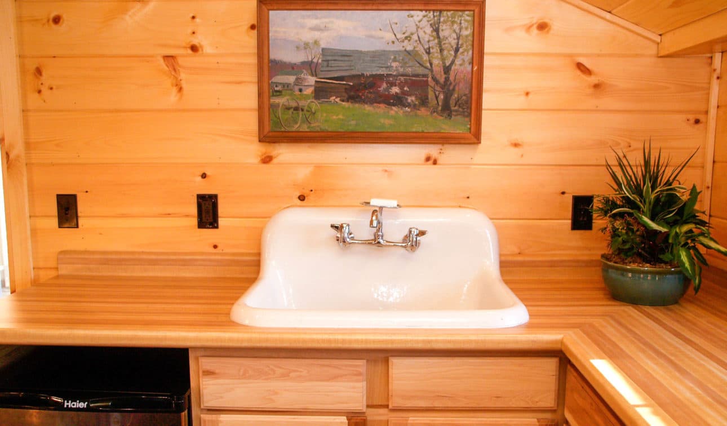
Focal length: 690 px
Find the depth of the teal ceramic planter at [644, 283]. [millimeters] 1867 millimeters
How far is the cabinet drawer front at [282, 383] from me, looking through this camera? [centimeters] 170.4 centimeters
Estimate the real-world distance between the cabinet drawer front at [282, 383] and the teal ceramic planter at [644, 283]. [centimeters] 100.7 centimeters
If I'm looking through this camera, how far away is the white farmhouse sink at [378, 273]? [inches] 83.4 inches
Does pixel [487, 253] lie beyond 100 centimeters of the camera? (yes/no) Yes
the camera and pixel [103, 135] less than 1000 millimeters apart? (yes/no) No
